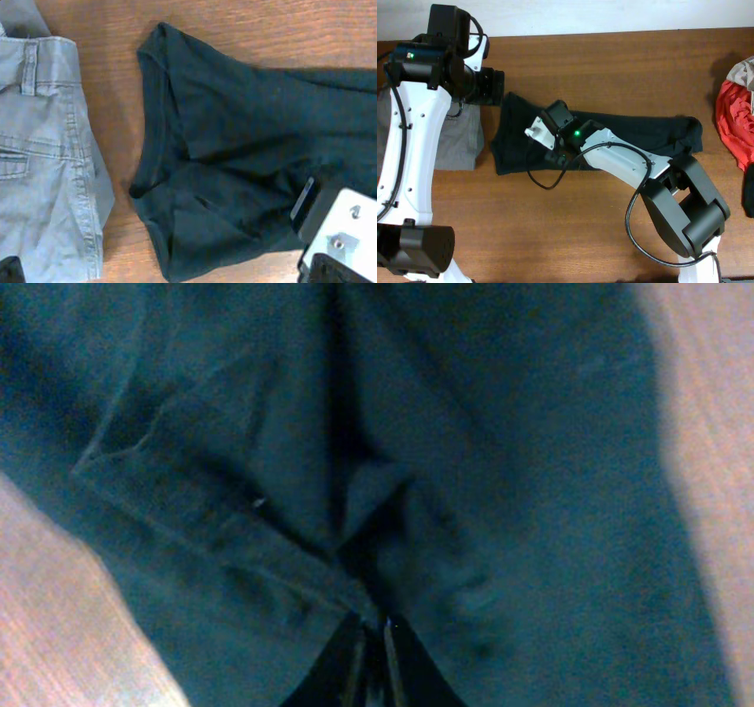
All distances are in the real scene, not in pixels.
* **dist pixel 310,171 to pixel 337,142:** 0.039 metres
* **pixel 279,84 depth estimate:** 0.344 metres
* **pixel 202,196 ↔ pixel 279,84 distance:** 0.133 metres
* **sensor-to-pixel 315,26 distance:** 0.357 metres
* **pixel 207,17 depth value:** 0.348 metres
* **depth of pixel 107,106:** 0.342 metres
* **pixel 337,142 range from camera:** 0.353 metres
* **distance from pixel 107,106 to pixel 207,17:** 0.133 metres
